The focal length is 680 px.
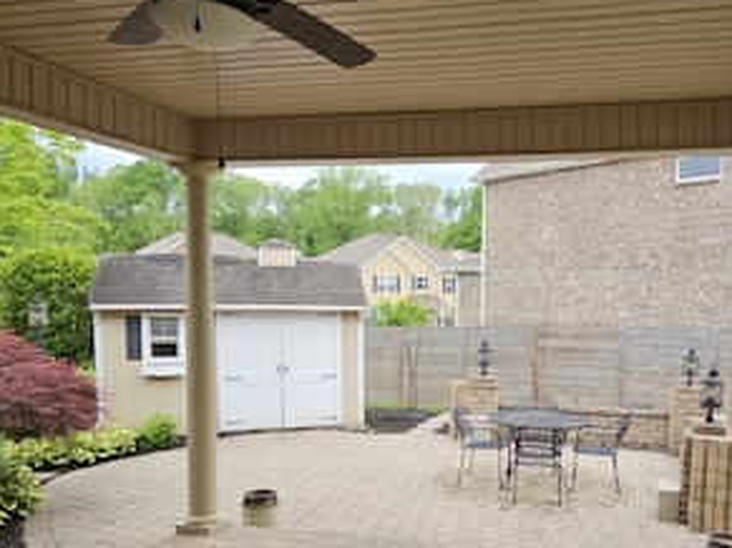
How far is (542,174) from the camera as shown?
14.3m

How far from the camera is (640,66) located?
324cm

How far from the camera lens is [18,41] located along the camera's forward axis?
3.72 m

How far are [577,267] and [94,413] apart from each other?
31.3 feet

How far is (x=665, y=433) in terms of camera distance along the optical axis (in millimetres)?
8880

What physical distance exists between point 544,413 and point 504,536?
2.68 m

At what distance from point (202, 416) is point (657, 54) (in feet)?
12.4

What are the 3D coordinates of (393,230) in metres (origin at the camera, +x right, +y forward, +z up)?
(1.78, 38.12, 2.31)

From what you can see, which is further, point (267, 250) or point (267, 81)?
point (267, 250)

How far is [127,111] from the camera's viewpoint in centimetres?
451

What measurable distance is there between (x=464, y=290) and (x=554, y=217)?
6927 millimetres

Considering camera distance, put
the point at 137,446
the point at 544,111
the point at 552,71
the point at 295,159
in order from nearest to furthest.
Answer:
the point at 552,71
the point at 544,111
the point at 295,159
the point at 137,446

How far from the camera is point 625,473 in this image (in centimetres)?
750

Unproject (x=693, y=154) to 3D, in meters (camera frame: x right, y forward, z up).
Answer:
(1.94, 3.81, 0.71)

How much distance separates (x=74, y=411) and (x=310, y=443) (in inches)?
144

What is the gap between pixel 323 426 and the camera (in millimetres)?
11197

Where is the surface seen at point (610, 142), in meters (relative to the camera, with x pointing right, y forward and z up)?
(1.45, 3.89, 0.78)

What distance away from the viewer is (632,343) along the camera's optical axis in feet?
31.9

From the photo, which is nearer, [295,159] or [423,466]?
[295,159]

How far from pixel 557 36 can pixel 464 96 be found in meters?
1.08

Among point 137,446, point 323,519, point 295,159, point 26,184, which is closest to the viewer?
point 295,159

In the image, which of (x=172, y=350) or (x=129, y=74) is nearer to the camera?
(x=129, y=74)

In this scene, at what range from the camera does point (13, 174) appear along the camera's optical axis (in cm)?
1064
